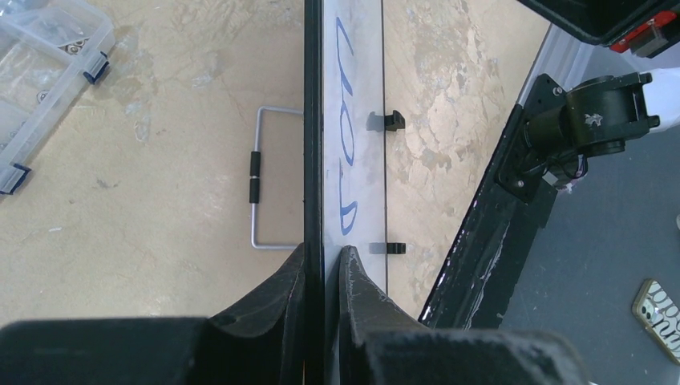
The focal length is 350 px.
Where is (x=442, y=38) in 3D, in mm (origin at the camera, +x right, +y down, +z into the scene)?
(132, -215, 469)

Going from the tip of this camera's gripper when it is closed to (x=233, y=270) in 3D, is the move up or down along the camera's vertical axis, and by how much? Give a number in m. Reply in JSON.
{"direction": "down", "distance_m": 0.052}

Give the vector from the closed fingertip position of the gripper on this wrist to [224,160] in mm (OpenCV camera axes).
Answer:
(-116, -61, 205)

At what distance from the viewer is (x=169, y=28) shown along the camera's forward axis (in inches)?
13.60

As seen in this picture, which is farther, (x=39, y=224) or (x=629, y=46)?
(x=39, y=224)

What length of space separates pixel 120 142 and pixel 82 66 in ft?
0.227

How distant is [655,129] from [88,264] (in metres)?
0.576

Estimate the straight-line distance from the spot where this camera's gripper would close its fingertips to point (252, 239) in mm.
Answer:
225

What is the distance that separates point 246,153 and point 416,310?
0.271 m

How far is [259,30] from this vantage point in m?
0.378

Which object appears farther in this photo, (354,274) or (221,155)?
(221,155)

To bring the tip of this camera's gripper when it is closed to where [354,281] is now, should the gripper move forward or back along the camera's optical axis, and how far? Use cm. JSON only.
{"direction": "back", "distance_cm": 4.8}

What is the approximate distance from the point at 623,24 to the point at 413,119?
317mm

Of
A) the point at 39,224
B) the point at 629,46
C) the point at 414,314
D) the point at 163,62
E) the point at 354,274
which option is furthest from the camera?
the point at 414,314

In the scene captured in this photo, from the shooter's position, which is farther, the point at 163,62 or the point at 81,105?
the point at 163,62

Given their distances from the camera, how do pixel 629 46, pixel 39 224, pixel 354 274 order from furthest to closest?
pixel 39 224, pixel 629 46, pixel 354 274

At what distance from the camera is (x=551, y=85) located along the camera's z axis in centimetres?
52.6

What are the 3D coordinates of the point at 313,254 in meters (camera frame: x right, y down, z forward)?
(-0.010, 0.018, 0.105)

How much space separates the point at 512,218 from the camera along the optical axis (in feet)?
1.572

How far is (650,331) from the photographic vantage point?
1.828ft

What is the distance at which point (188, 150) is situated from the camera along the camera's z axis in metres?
0.342

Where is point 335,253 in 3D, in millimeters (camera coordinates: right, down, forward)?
(-3, 20, 120)

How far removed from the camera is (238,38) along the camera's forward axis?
0.369 m

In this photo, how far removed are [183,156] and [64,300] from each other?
0.161 meters

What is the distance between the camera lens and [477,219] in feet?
1.510

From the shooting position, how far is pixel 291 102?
1.258 feet

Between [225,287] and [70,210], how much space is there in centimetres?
15.3
